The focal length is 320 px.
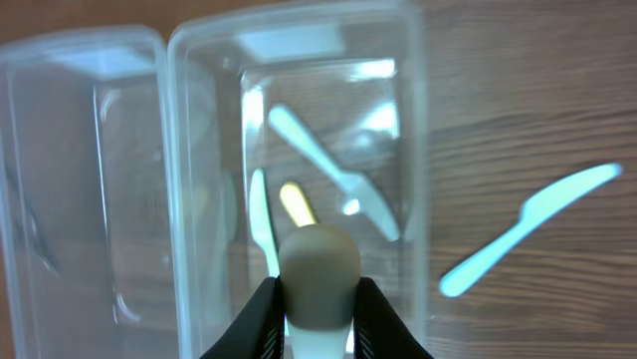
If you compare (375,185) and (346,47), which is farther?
(375,185)

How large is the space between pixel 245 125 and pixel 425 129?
17.9 cm

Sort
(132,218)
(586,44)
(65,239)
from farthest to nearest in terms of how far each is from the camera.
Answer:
(65,239)
(132,218)
(586,44)

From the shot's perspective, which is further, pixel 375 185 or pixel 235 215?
pixel 235 215

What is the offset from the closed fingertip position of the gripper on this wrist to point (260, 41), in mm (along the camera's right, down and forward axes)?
(-45, -146, 167)

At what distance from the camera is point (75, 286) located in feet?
1.35

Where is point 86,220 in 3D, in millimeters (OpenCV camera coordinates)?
(-286, 53, 399)

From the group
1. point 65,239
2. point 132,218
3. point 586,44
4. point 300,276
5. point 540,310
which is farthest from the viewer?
point 65,239

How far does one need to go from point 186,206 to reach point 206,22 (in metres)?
0.14

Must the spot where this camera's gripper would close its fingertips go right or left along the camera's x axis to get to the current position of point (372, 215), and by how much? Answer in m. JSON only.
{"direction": "right", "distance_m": 0.056}

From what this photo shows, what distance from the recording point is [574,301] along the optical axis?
0.924ft

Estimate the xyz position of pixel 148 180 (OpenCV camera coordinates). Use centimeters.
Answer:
(-19.3, 0.3, 37.3)

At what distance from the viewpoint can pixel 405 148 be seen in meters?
0.30

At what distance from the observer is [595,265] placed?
0.904ft

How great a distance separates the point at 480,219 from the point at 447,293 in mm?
77

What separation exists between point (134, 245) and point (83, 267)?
8.7 centimetres

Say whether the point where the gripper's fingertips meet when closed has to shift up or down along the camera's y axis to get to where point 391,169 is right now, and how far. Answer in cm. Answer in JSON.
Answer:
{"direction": "up", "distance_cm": 4.4}

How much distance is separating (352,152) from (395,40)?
4.19 inches

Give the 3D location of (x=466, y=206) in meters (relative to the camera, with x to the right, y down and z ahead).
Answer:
(0.139, 0.026, 0.296)

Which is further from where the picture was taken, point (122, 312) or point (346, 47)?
point (122, 312)

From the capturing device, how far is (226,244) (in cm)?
35.6

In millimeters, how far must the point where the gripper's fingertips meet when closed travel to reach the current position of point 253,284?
277

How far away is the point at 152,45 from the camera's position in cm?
24.6

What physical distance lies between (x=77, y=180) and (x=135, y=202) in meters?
0.09

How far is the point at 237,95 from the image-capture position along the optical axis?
1.095 ft

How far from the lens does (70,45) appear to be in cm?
27.1

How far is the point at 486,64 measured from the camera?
283mm
